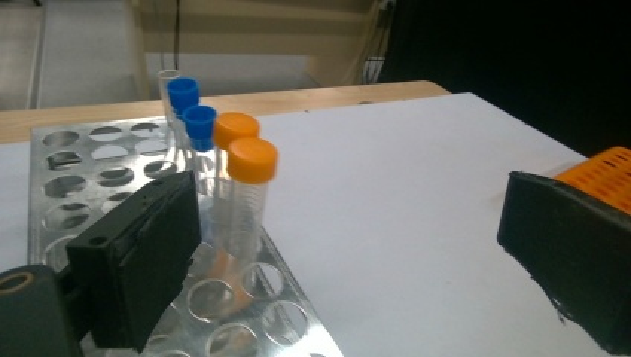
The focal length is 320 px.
Q1. Which of pixel (151, 69) and pixel (493, 73) is at the front, depth-wise?
A1. pixel (493, 73)

Q2. What's nearer the camera in this picture, pixel (587, 94) or pixel (143, 234)?
A2. pixel (143, 234)

Q3. Of the two, pixel (551, 82) and pixel (87, 24), which is closest to the camera?
A3. pixel (551, 82)

Q4. How far away does pixel (310, 290) sit from the point where this was shot? Measure in centimetres. Digits only.
A4. 23.4

Q5. how far is it pixel (551, 82) to pixel (587, 94)
Measure in centimetres. Digits only.
A5. 11.1

Q6. If you stretched a string from pixel (143, 234) straight to pixel (310, 290), how long would it be? Measure in centimetres. Digits only.
A6. 18.6

